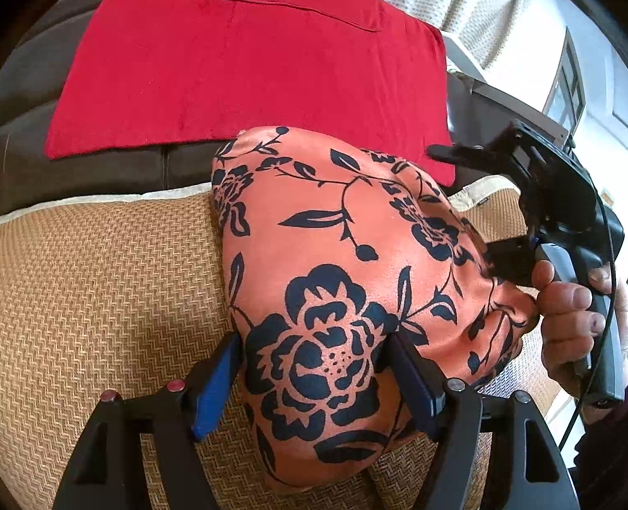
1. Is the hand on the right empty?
No, it holds a black device
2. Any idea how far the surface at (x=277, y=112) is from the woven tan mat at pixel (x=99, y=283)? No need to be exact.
approx. 0.36 m
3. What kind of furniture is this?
A dark sofa with a woven tan cover
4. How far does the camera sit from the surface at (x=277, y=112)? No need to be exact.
approx. 0.37 m
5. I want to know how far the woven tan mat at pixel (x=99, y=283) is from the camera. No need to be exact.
approx. 0.16 m
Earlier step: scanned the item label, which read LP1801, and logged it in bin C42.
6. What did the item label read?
LP1801
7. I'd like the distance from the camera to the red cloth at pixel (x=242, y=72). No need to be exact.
approx. 0.32 m
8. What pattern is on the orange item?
Dark flowers and leaves
